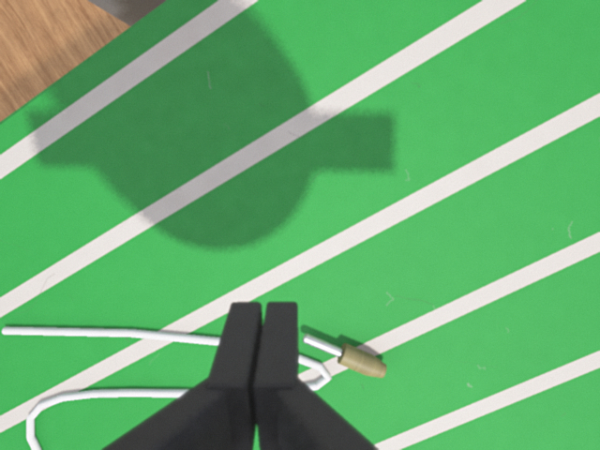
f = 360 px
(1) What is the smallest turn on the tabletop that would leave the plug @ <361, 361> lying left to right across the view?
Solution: 23°.
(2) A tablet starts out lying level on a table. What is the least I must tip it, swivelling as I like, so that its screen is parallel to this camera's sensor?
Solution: 13°.
